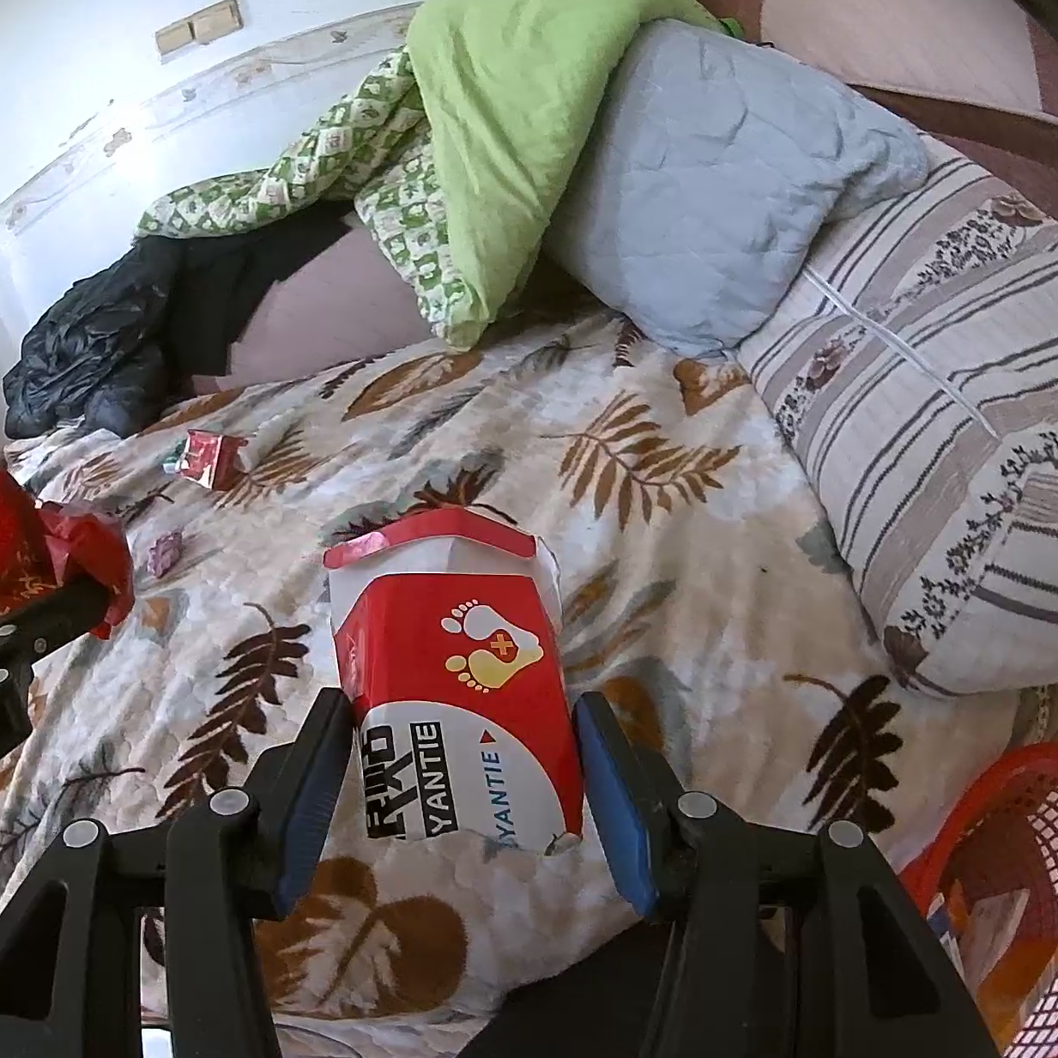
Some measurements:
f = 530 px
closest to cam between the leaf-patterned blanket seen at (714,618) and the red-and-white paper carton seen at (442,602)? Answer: the red-and-white paper carton
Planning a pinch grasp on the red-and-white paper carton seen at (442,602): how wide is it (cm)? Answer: approx. 4.9 centimeters
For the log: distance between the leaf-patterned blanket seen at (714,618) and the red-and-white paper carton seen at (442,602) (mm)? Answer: approx. 194 millimeters
